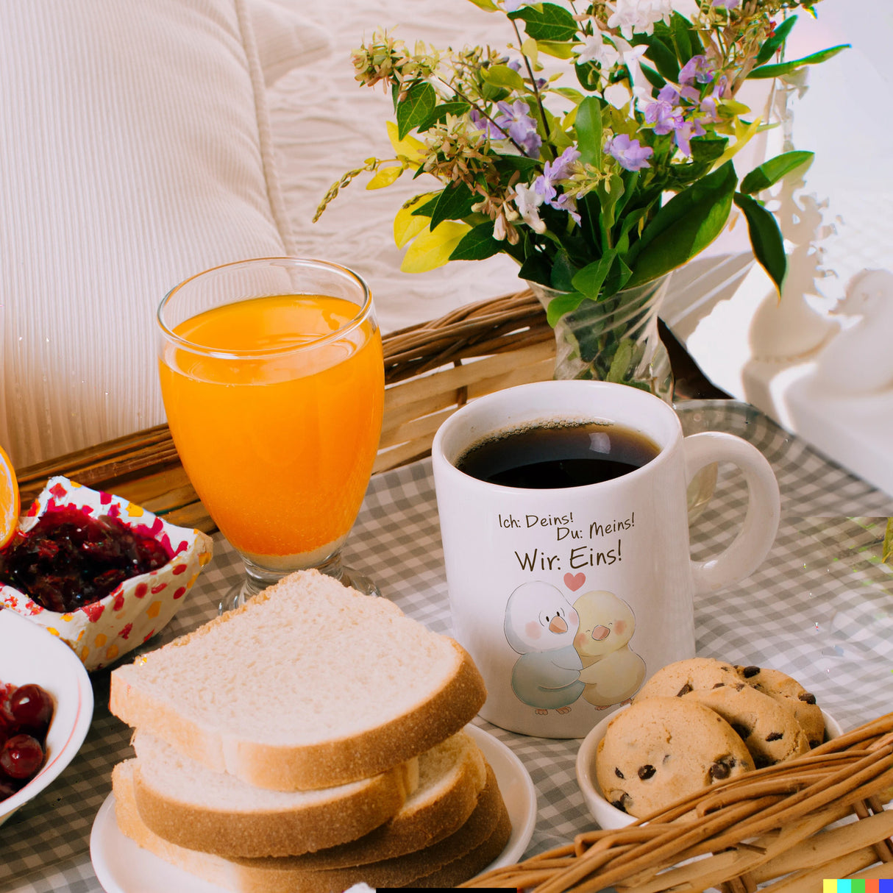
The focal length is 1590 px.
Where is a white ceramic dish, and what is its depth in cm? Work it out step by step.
Position in the image: (593, 788)
Endpoints: (577, 783), (838, 722)
Span in the image = sqrt((838 - 577)^2 + (783 - 722)^2) = 268 px
Real span: about 7.8 cm
Depth = focal length * real span / span in the image = 1590 * 7.8 / 268 = 46.3 cm
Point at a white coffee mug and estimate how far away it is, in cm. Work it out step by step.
Position in the image: (582, 557)
Endpoints: (496, 723), (663, 401)
Span in the image = sqrt((663 - 496)^2 + (723 - 401)^2) = 363 px
Real span: about 11.6 cm
Depth = focal length * real span / span in the image = 1590 * 11.6 / 363 = 50.8 cm
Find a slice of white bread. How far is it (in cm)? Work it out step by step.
Position in the image: (301, 688)
Endpoints: (109, 699), (481, 680)
Span in the image = sqrt((481 - 109)^2 + (699 - 680)^2) = 372 px
Real span: about 11.3 cm
Depth = focal length * real span / span in the image = 1590 * 11.3 / 372 = 48.3 cm
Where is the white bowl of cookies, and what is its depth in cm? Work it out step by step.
Position in the image: (694, 735)
Endpoints: (578, 779), (810, 693)
Span in the image = sqrt((810 - 578)^2 + (779 - 693)^2) = 247 px
Real span: about 7.1 cm
Depth = focal length * real span / span in the image = 1590 * 7.1 / 247 = 45.7 cm
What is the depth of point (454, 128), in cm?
52.5
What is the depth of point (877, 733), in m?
0.434
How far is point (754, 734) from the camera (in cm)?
45.6
